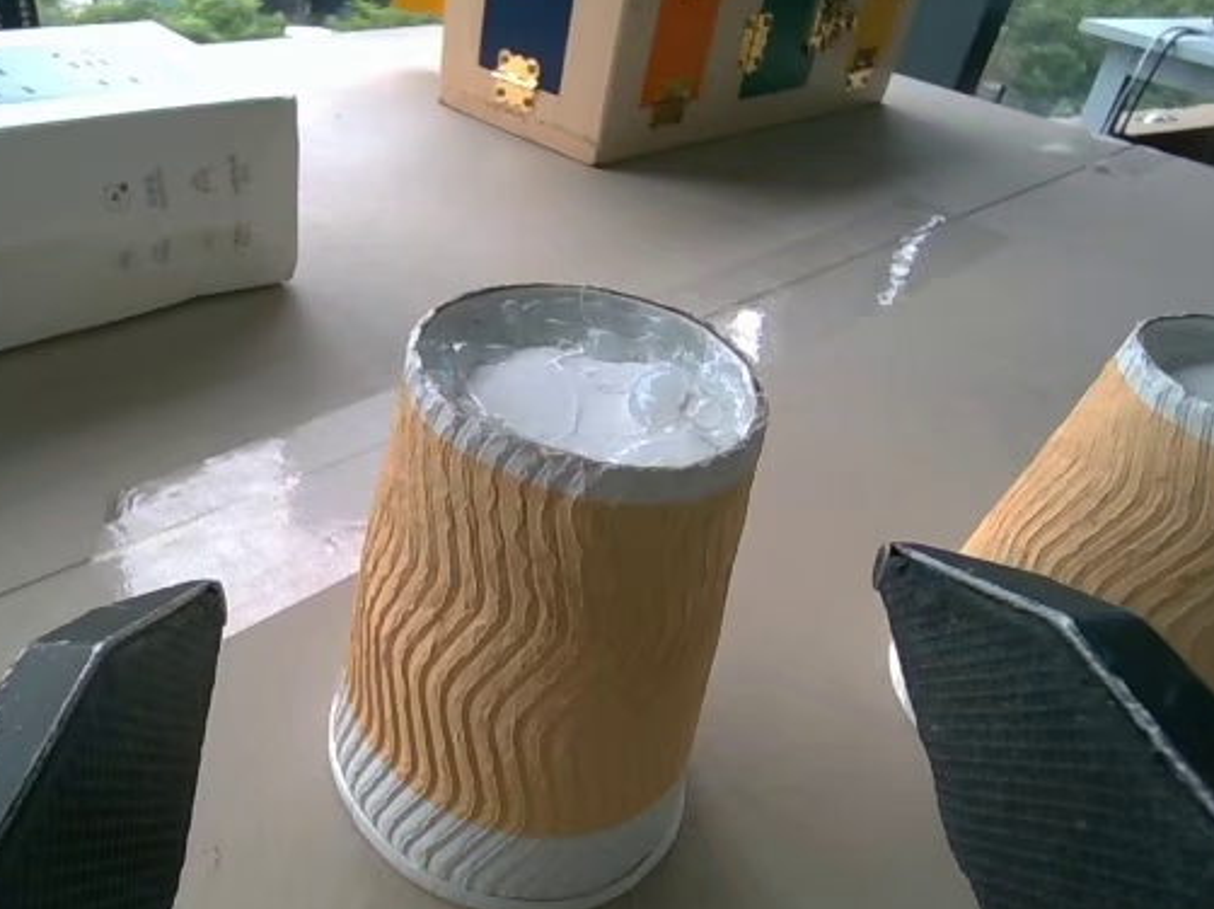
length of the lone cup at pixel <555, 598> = 103 mm.
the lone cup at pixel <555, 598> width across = 55 mm.
